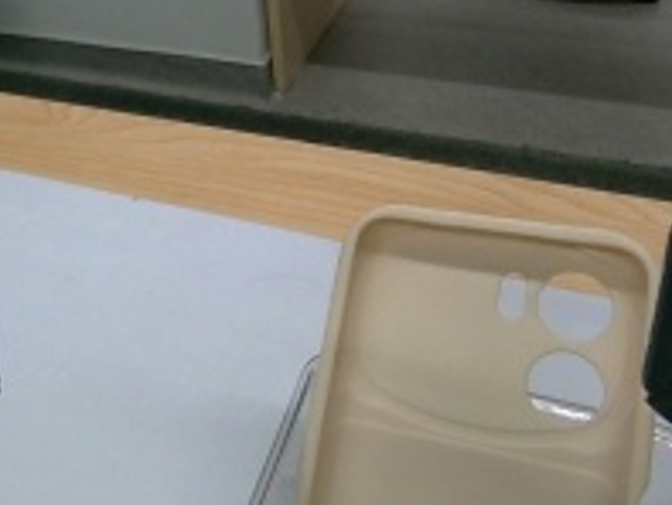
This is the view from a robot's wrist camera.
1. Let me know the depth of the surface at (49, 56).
166.1 cm.
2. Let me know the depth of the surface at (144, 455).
26.8 cm.
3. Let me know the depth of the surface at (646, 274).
19.4 cm.
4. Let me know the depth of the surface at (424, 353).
20.3 cm.
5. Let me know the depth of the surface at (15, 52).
167.7 cm.
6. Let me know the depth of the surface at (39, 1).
157.6 cm.
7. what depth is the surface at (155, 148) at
43.9 cm.
